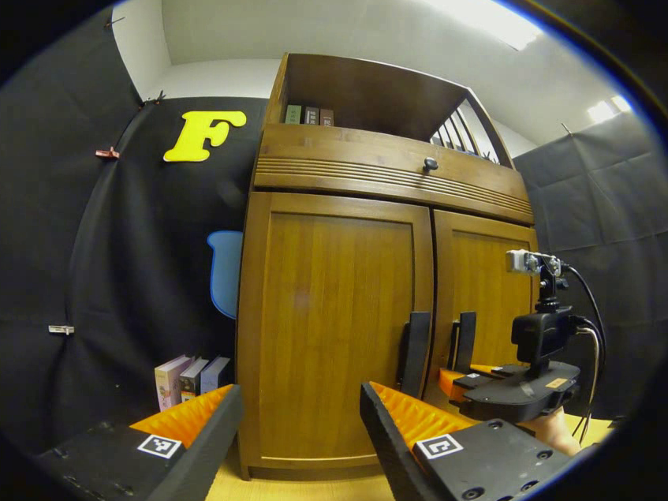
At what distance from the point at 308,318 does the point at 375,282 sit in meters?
0.110

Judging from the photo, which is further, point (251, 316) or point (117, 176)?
point (117, 176)

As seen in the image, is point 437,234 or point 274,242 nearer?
point 274,242

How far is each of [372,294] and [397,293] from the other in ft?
0.126

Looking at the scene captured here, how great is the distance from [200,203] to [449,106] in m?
0.947

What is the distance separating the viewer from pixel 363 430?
0.987ft

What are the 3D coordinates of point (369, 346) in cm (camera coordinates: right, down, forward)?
(5.3, 15.2, 33.0)

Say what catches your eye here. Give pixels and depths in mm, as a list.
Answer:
- shoe cabinet (386,295): 351 mm

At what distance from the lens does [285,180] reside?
14.01 inches

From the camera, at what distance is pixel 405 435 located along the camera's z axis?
0.253 feet

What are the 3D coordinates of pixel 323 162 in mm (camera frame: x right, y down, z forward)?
(-13, -157, 376)

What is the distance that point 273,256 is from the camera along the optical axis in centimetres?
32.9

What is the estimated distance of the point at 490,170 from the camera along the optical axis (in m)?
0.438

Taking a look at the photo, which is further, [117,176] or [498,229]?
[117,176]

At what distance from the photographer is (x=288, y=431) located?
28.2 cm

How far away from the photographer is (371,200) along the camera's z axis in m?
0.371

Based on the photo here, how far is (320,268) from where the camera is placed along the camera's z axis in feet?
1.116

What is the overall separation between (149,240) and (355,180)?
659 mm
